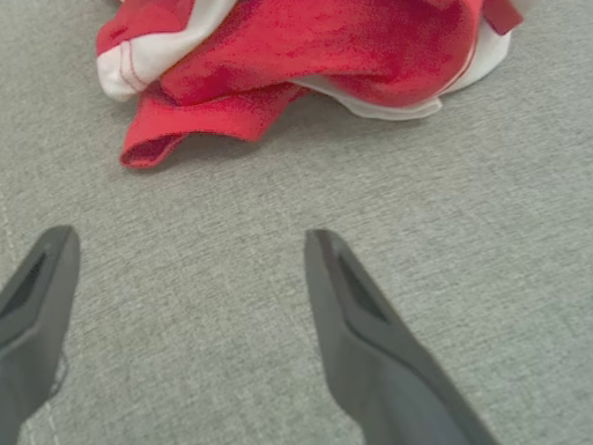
Query: closer to camera: the point seen at (587, 247) or the point at (75, 60)?
Result: The point seen at (587, 247).
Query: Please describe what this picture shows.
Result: A crumpled red and white fabric item lies on a grey woven surface, with two dark grey gripper fingers visible in the lower part of the view.
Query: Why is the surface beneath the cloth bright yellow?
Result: The surface is not yellow; it is grey.
Query: what's the real distance the point seen at (587, 247) to the point at (548, 365)
Result: About 47 millimetres.
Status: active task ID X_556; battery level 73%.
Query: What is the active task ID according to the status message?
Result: The active task ID is X_556.
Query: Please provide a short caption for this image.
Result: Gripper approaching crumpled fabric
